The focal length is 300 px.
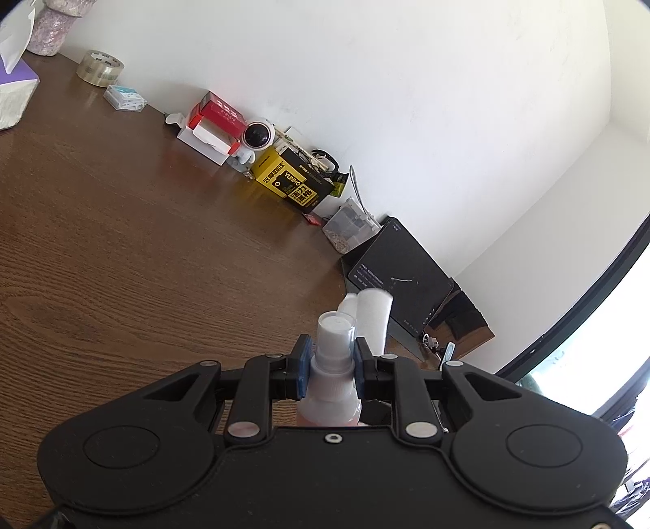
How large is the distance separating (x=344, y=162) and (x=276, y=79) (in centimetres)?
31.6

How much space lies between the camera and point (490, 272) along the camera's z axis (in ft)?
4.72

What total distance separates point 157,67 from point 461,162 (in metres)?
0.98

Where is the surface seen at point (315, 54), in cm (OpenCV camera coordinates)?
(-3.9, -48.4, 56.6)

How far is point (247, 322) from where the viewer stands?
1.049 ft

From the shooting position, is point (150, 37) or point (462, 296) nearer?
point (150, 37)

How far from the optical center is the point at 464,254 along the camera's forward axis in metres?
1.42

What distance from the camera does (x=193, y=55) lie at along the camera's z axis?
46.3 cm

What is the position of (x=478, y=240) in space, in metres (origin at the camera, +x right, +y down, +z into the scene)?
(0.730, -0.136, 1.391)

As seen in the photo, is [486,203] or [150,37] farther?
[486,203]

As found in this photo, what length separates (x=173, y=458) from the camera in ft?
0.15

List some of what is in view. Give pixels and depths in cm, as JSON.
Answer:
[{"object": "brown bench", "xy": [121, 252], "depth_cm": 23.1}, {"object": "tablet", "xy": [400, 277], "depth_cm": 74.1}, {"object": "small spray bottle", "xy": [333, 367], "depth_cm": 11.7}]

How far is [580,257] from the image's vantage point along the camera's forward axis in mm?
1145

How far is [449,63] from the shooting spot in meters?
0.67

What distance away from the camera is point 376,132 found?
78.1cm

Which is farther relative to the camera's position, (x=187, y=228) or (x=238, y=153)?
(x=238, y=153)

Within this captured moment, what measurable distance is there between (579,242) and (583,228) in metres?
0.08

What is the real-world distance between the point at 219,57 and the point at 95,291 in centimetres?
55.5
